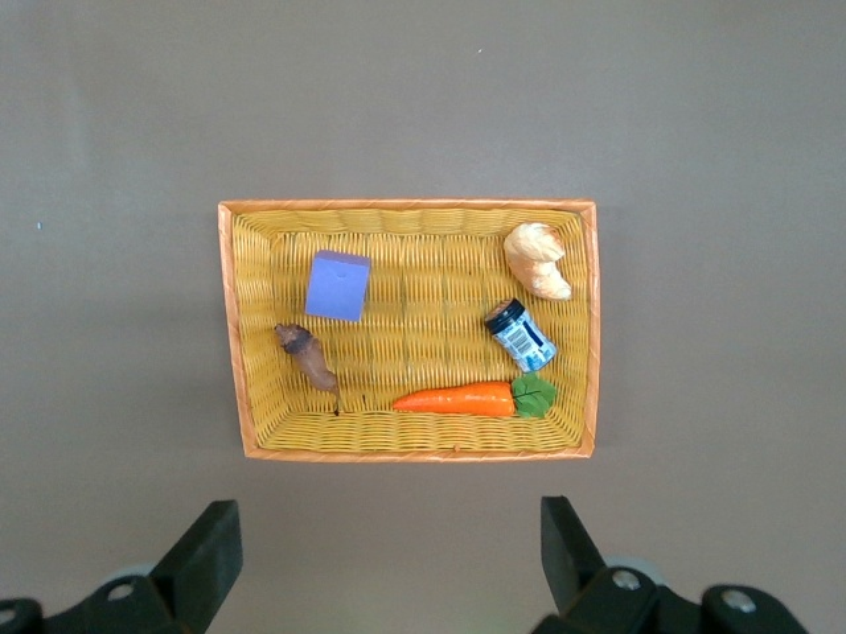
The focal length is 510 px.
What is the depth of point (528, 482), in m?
0.64
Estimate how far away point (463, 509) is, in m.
0.65
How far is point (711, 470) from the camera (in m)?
0.64
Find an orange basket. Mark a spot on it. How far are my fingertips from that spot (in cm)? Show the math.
Where the fingertips would meet: pixel (392, 505), depth ≈ 16.4 cm
Orange basket: pixel (239, 330), depth ≈ 54.2 cm
Ahead = object depth - fingertip depth = 54.2 - 16.4 = 37.8 cm
Right of the fingertips ≈ -18.7 cm
Down from the fingertips ≈ -4.7 cm
Straight-line distance = sqrt(ahead^2 + right^2 + down^2) = sqrt(37.8^2 + (-18.7)^2 + (-4.7)^2) = 42.4 cm
